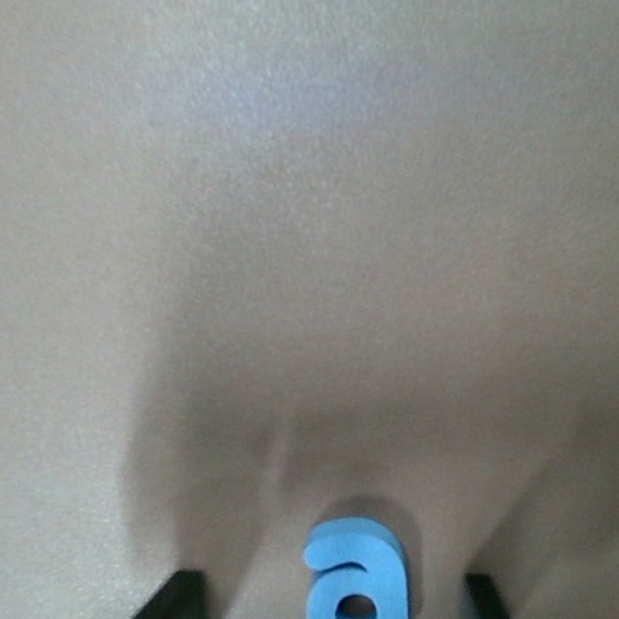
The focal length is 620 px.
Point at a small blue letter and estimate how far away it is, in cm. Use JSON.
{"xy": [356, 608], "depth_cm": 14.6}
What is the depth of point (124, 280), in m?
0.133
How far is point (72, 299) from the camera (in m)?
0.134
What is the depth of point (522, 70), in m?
0.123
